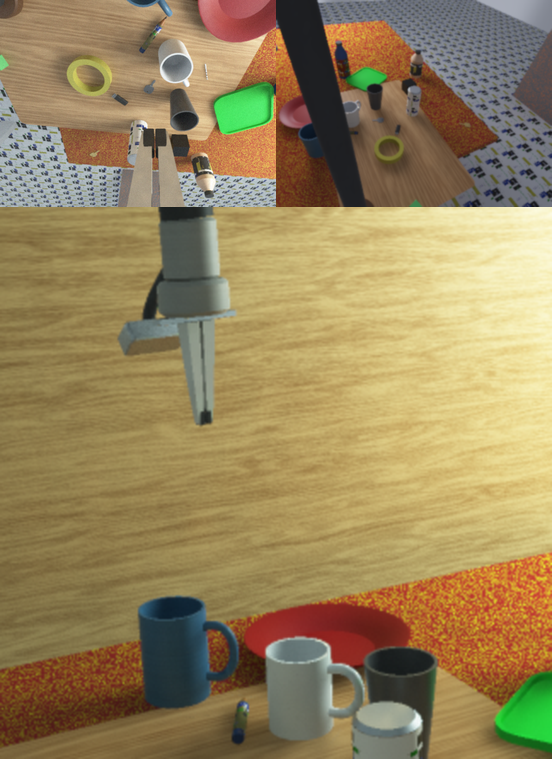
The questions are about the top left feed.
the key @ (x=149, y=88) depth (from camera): 17.6 inches
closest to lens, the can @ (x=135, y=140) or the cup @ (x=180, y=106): the cup
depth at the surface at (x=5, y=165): 90.0 inches
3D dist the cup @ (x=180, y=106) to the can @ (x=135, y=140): 6.6 inches
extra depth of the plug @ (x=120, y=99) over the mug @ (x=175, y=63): 2.9 inches
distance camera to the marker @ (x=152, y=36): 13.9 inches
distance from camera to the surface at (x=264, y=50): 14.4 inches
